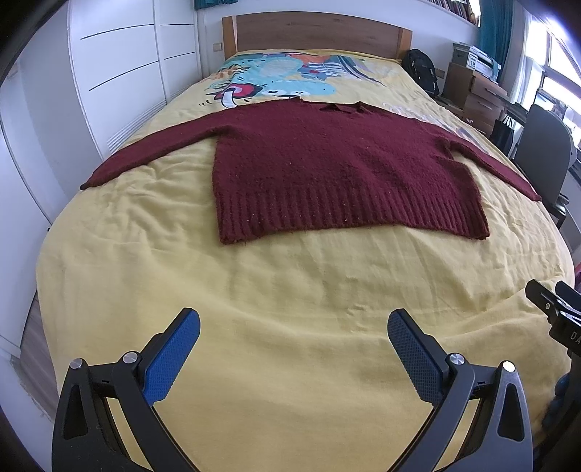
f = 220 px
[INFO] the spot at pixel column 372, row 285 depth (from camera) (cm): 22.0
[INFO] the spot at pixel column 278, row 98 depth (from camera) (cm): 44.5
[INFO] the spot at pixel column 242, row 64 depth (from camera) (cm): 92.6
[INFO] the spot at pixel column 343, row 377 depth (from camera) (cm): 17.0
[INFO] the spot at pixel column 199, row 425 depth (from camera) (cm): 13.2
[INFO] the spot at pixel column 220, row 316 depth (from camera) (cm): 20.0
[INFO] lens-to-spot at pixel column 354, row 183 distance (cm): 28.2
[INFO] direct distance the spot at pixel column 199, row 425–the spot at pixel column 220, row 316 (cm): 11.0
